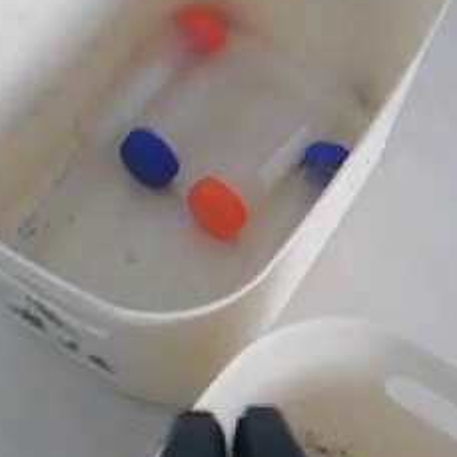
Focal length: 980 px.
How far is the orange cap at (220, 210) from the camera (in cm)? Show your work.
Real size ~ 3.6 cm
Edges: (194, 184), (241, 231)
Apparent size = sqrt((241 - 194)**2 + (231 - 184)**2) = 66 px
Distance from the camera = focal length * real size / apparent size = 980 * 3.6 / 66 = 53.5 cm
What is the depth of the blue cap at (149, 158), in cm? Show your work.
Real size ~ 3.6 cm
Edges: (127, 136), (172, 181)
Apparent size = sqrt((172 - 127)**2 + (181 - 136)**2) = 64 px
Distance from the camera = focal length * real size / apparent size = 980 * 3.6 / 64 = 55.1 cm
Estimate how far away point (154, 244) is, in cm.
54.8
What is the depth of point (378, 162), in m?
0.58
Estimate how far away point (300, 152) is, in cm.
57.6
